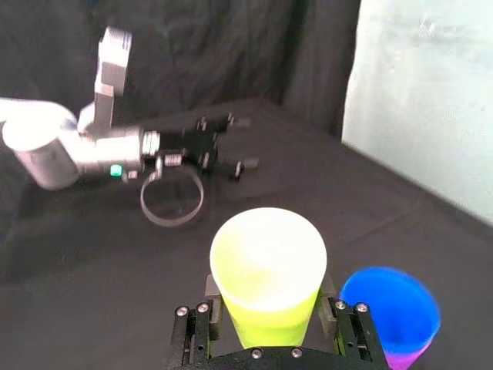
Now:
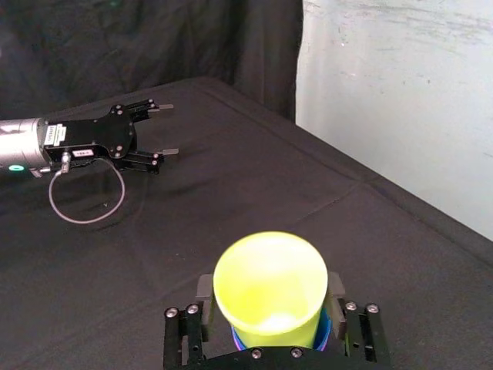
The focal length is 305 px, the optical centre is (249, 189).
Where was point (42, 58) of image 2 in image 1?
hidden
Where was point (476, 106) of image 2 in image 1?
out of view
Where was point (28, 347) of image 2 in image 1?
[129, 329]
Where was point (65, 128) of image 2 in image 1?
[158, 137]
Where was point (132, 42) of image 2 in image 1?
[196, 64]
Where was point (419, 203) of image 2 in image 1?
[483, 224]
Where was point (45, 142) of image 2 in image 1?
[143, 148]
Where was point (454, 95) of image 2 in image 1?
out of view
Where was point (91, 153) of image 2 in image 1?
[180, 161]
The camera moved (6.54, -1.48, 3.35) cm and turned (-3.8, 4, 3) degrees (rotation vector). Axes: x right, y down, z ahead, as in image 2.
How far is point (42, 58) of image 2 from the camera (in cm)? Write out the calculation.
Same point in image 1: hidden, so can't triangulate
Estimated depth: about 64.5 cm
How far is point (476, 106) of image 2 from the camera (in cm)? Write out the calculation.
Same point in image 1: out of view, so can't triangulate
Estimated depth: about 54.0 cm
